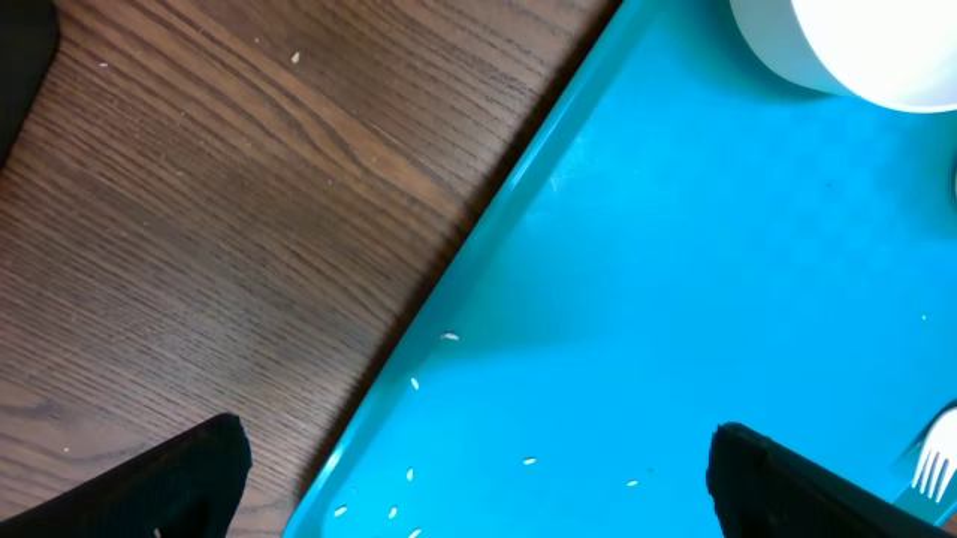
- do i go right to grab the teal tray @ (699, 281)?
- yes
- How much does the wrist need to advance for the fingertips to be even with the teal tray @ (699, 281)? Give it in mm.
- 118 mm
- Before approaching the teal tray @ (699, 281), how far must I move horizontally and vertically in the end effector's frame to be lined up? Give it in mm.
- right: 97 mm, then down: 26 mm
